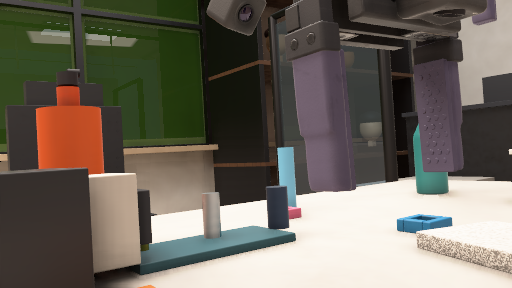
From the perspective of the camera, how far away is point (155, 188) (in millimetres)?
3444

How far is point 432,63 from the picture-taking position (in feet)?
0.704

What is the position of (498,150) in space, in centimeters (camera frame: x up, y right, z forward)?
(-4.1, 154.7, 278.0)

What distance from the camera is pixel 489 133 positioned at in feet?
9.257

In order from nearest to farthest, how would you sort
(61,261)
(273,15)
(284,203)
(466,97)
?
(61,261)
(284,203)
(273,15)
(466,97)

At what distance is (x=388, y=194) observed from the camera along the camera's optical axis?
107.5cm

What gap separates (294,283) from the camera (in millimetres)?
407

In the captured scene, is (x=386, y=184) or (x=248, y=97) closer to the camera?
(x=386, y=184)

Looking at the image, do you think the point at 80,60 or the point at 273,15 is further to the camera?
the point at 80,60

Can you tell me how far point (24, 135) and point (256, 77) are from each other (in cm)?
165.0

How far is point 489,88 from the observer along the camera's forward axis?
119.50 inches

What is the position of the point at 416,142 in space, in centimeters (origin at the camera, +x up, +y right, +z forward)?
(0.4, 38.0, 103.3)

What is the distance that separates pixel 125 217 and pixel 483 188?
3.090 feet

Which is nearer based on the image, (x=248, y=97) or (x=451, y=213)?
(x=451, y=213)

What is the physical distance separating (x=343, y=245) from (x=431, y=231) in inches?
4.20

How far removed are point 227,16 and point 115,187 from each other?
0.261 m

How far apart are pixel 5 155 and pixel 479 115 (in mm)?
2990

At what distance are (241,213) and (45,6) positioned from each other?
269.7cm

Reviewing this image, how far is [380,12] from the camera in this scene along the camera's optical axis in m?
0.167

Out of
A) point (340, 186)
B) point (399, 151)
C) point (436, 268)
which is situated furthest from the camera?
point (399, 151)

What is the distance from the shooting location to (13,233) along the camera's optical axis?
13.93 inches

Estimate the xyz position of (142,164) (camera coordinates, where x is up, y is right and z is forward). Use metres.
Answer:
(-0.160, -0.883, 3.392)

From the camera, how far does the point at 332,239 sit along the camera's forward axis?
1.938 feet
